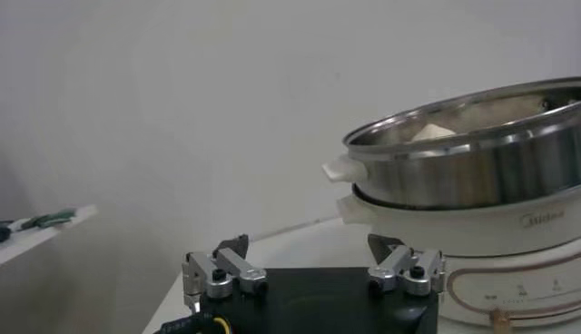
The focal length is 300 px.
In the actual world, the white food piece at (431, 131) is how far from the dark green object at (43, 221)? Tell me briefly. Around 69.1 cm.
